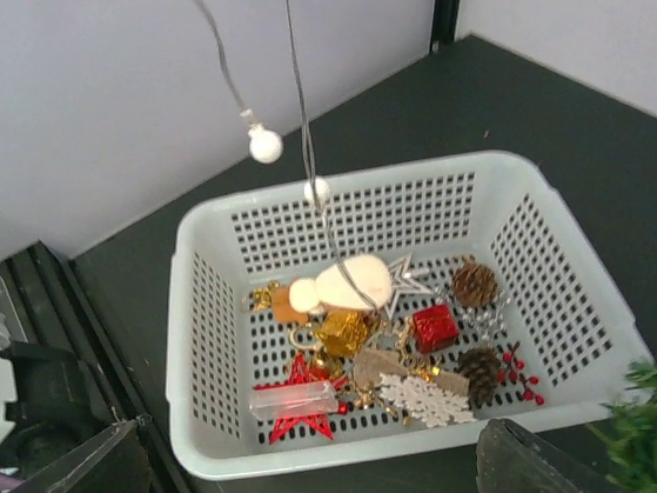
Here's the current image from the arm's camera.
Image-space vertical direction needed to move the red gift box at pixel (435, 327) onto the red star: up or down?
Down.
Compared with the red gift box at pixel (435, 327), is the basket at pixel (193, 341) on the right or the left in the picture?
Left.
For the basket at pixel (193, 341) to end up at the gold box at pixel (343, 332), does it shift right or left?
Right.
Going by the photo, to move the white snowflake to where the red star is, would you go right or left?
Left.
